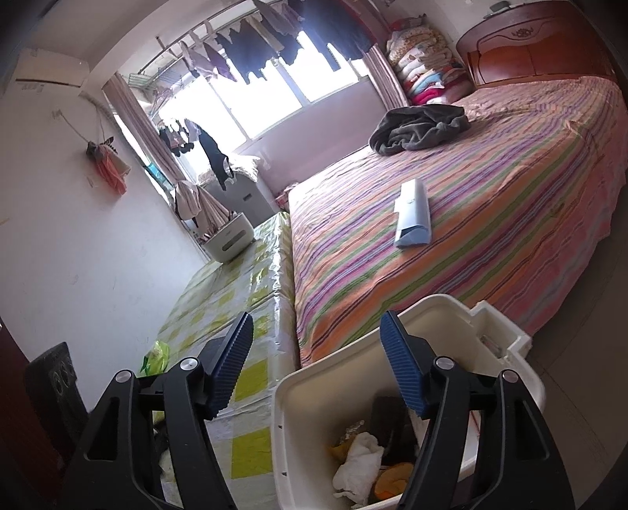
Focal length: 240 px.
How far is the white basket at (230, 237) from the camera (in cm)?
91.0
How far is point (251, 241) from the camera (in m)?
0.908
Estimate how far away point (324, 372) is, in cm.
23.4
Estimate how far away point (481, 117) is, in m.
0.664
